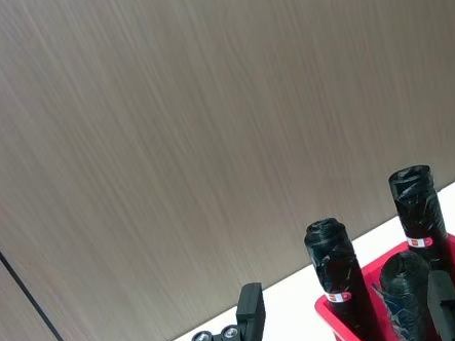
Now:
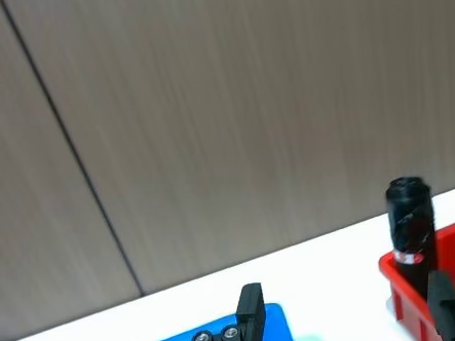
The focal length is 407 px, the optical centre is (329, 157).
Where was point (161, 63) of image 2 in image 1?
[79, 147]
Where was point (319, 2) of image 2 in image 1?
[228, 67]
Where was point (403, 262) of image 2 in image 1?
[334, 301]
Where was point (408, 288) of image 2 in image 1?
[343, 326]
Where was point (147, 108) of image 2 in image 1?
[70, 193]
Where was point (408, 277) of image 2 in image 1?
[341, 316]
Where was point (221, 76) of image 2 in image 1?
[142, 150]
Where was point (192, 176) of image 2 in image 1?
[127, 251]
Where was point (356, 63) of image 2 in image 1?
[274, 116]
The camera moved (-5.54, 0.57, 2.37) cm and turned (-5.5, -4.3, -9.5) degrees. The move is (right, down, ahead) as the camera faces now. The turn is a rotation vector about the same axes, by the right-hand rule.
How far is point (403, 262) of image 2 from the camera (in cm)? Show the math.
Same point in image 1: (334, 301)
Lens distortion: small
Without the rotation = (334, 301) rotated by (5.5, 4.3, 9.5) degrees = (344, 260)
Parallax in x = 344 − 403 = -59 px
Pixels from centre = 344 − 329 = 15 px
Depth = (focal length × move right − pixels from centre × move ahead) / parallax = (407 × (-5.54) − 15 × 2.37) / (-59) = (-2254.78 − 35.55) / (-59) = -2290.33 / (-59) = 38.8 cm
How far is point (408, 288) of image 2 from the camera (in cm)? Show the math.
Same point in image 1: (343, 326)
Lens distortion: small
Without the rotation = (343, 326) rotated by (5.5, 4.3, 9.5) degrees = (348, 285)
Parallax in x = 348 − 408 = -60 px
Pixels from centre = 348 − 329 = 19 px
Depth = (focal length × move right − pixels from centre × move ahead) / parallax = (407 × (-5.54) − 19 × 2.37) / (-60) = (-2254.78 − 45.03) / (-60) = -2299.81 / (-60) = 38.3 cm
